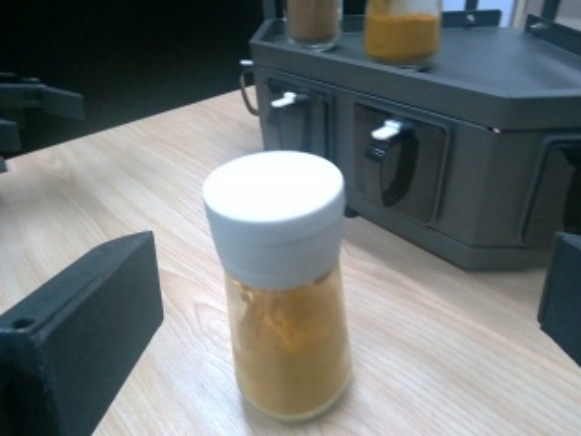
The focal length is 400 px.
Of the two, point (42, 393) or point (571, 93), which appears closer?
point (42, 393)

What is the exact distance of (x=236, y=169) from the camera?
18.1 centimetres

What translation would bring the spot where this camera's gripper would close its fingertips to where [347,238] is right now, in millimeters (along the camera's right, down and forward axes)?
(37, 12, 244)

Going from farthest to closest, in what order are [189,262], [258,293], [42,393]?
[189,262], [258,293], [42,393]

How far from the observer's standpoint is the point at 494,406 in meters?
0.21

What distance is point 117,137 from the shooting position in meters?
0.64

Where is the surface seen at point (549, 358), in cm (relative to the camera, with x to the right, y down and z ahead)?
(15.9, 8.7, 23.2)

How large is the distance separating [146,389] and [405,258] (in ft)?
0.70

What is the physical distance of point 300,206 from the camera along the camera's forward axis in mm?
153

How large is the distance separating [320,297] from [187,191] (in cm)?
32.3

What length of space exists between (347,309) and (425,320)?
0.180 feet

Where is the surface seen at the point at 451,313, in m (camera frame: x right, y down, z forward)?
(0.113, 0.067, 0.271)

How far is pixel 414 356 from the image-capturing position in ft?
0.81

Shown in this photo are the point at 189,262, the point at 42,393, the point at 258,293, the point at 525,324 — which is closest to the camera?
the point at 42,393

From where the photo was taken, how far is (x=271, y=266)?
0.530 feet

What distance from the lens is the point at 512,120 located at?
221mm

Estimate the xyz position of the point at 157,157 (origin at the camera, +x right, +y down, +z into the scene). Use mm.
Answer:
(-186, -85, 564)

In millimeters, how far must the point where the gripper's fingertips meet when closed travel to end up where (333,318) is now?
93

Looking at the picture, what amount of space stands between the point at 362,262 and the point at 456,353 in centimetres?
10.6

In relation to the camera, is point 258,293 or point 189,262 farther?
point 189,262

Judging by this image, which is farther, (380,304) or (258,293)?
(380,304)

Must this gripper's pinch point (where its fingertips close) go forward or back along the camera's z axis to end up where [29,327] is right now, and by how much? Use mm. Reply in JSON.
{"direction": "back", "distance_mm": 53}

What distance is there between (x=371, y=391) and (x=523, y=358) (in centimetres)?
9.7

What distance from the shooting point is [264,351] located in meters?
0.19

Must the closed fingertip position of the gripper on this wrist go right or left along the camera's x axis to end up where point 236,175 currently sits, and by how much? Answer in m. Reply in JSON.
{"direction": "left", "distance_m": 0.039}

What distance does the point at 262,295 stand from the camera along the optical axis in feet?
0.58

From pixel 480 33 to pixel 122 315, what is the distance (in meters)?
0.49
